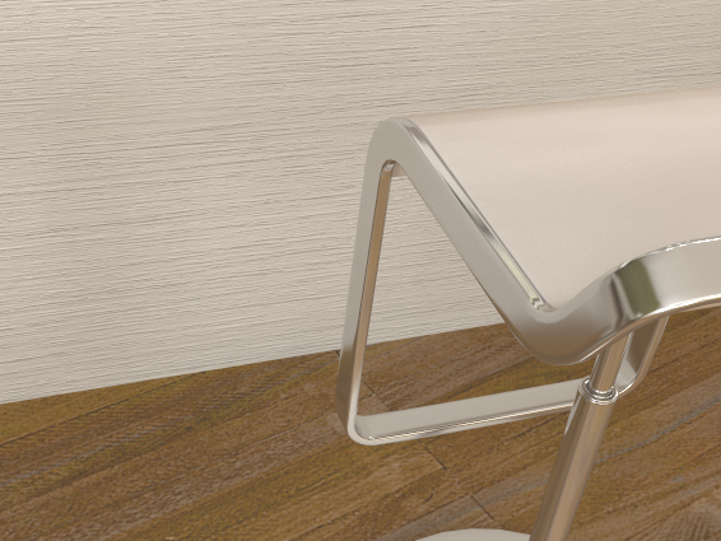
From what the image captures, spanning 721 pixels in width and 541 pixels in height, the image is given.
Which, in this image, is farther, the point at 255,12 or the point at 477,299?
the point at 477,299

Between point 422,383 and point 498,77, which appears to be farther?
point 422,383

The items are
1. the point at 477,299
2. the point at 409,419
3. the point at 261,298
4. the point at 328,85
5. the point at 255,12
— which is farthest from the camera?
the point at 477,299

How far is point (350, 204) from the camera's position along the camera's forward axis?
169 cm

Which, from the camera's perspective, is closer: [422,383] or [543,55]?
[543,55]

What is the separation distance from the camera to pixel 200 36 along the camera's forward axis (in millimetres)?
1430

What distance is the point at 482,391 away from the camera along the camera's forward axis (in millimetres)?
1827

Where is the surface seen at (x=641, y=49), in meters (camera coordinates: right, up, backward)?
(0.41, 0.33, -1.70)

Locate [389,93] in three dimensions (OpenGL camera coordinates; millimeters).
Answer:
(39, 246, -1587)

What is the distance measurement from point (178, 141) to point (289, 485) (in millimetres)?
517

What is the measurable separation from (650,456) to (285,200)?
0.69 m

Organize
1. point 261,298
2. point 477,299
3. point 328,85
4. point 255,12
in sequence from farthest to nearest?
1. point 477,299
2. point 261,298
3. point 328,85
4. point 255,12

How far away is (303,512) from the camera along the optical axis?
1.59m

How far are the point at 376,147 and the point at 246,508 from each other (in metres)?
0.71

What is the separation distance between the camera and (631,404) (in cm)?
184

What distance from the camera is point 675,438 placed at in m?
1.79

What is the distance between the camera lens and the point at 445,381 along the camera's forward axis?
1837 mm

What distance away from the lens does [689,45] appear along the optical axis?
5.67 ft

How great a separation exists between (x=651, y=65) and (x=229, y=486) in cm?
89

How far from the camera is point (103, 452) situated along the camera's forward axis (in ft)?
5.36

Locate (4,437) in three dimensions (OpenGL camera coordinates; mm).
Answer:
(-524, -245, -1634)

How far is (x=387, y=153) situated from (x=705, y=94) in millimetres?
318

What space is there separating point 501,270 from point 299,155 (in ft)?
2.57
